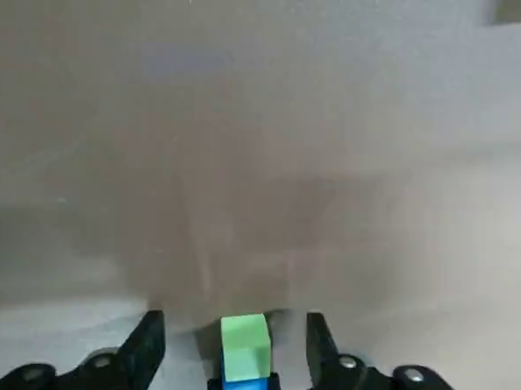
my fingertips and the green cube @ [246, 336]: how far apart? Approximately 0.6 in.
